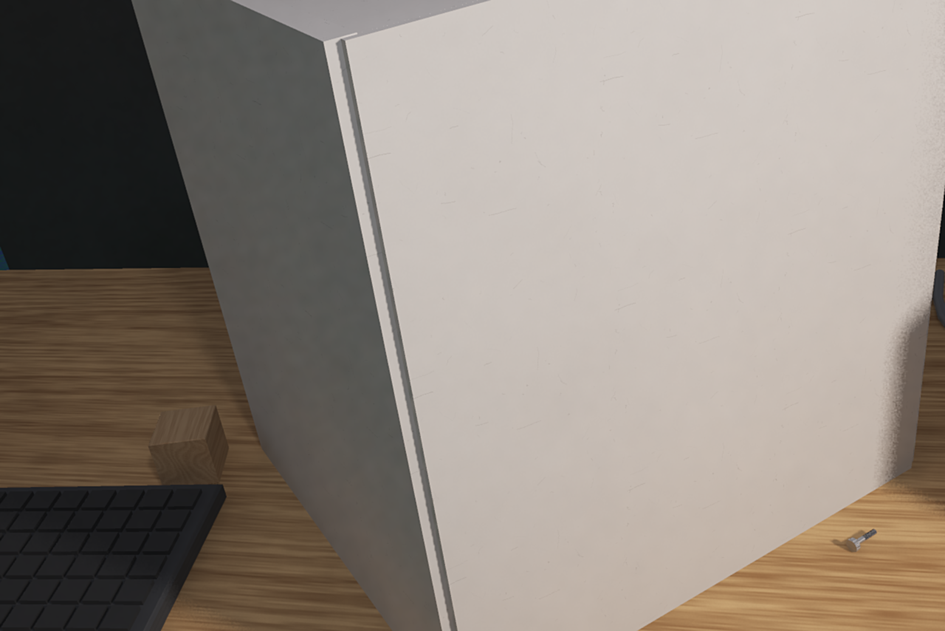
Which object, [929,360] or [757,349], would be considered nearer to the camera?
[757,349]

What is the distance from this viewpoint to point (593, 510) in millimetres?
463

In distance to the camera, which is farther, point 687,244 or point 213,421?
point 213,421

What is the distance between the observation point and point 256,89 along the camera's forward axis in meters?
0.398

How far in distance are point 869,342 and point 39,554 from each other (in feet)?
1.573

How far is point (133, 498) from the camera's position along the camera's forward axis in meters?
0.633

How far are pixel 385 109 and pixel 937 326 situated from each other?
1.709 ft

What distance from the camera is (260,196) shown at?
0.453 metres

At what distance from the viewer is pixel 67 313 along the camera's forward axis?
0.896 m

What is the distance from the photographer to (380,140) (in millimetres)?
336

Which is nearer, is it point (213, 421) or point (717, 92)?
point (717, 92)

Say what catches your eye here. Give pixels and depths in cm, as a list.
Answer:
- bolt [856, 543]: 54.0 cm

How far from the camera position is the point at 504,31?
344mm

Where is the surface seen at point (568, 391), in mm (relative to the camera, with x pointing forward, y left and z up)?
(426, -40, -32)

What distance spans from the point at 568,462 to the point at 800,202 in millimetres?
154

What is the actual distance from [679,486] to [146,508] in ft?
1.079

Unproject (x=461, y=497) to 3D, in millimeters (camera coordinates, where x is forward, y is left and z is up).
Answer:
(418, 5, -74)

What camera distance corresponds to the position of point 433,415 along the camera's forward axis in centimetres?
39.3
